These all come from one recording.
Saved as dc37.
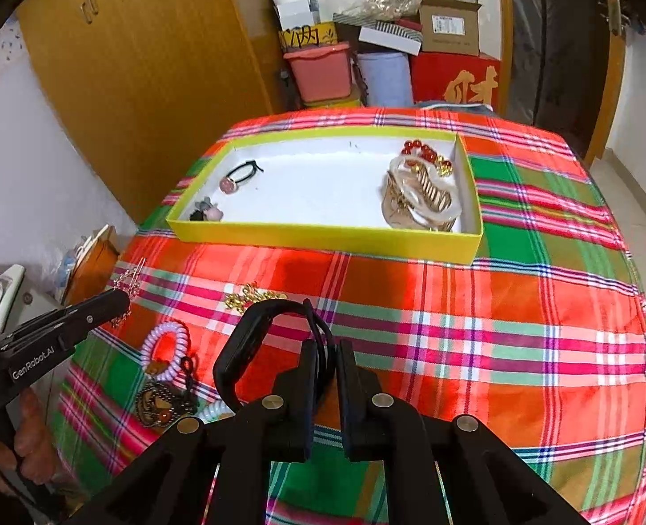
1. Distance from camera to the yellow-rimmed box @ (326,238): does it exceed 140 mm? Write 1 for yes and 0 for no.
1
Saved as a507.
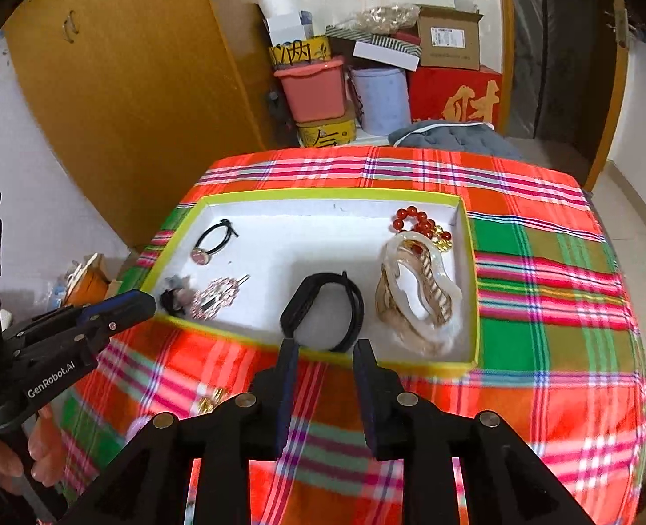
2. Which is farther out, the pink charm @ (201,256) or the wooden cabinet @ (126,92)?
the wooden cabinet
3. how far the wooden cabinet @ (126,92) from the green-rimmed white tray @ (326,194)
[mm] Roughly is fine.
~720 mm
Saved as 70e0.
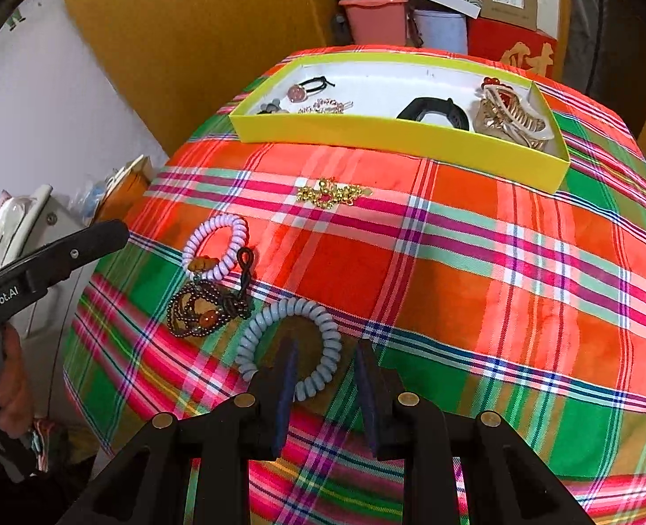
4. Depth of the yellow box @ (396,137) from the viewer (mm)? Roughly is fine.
~175 mm
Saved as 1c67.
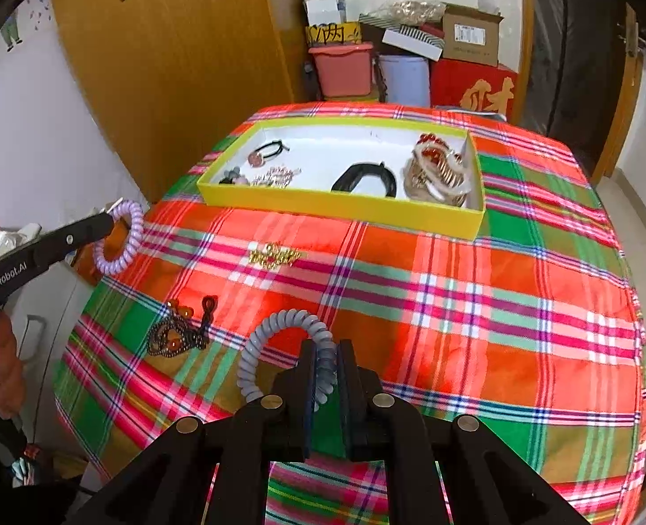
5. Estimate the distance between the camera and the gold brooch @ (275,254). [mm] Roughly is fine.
~228 mm
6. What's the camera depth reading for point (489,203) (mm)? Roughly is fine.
~232 mm
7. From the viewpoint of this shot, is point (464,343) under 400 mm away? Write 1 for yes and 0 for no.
1
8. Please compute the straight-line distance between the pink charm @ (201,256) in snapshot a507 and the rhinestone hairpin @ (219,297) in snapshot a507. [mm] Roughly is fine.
~52 mm
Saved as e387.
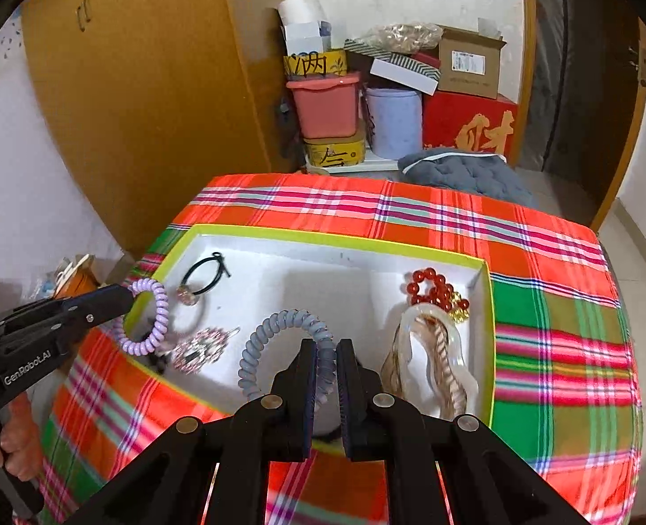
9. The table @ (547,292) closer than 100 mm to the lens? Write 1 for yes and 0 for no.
0
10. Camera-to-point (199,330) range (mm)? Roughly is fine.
~212 mm
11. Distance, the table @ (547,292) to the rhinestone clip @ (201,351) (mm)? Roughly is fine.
~314 mm
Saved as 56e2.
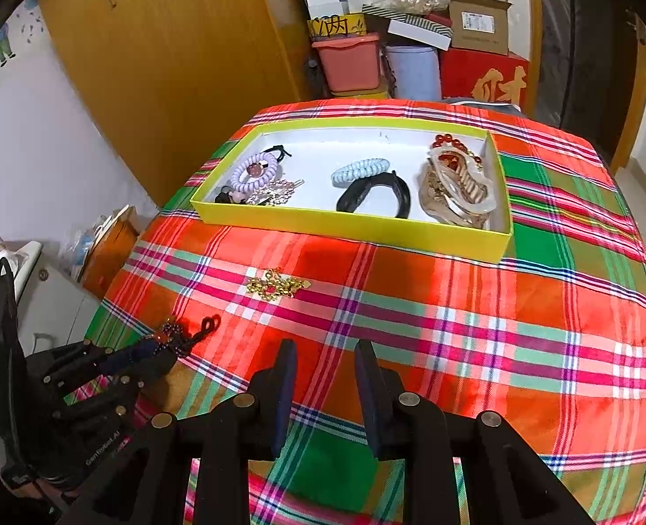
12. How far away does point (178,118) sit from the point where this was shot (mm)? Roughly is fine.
~722 mm
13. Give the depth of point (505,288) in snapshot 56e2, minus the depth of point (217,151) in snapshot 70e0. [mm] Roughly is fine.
-86 mm
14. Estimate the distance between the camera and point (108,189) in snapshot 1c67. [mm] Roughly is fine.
~873 mm
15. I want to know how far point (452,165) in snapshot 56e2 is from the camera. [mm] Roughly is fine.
~217 mm
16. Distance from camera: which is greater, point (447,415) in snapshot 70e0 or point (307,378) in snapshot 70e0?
point (307,378) in snapshot 70e0
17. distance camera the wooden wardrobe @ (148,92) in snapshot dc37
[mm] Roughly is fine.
~578 mm
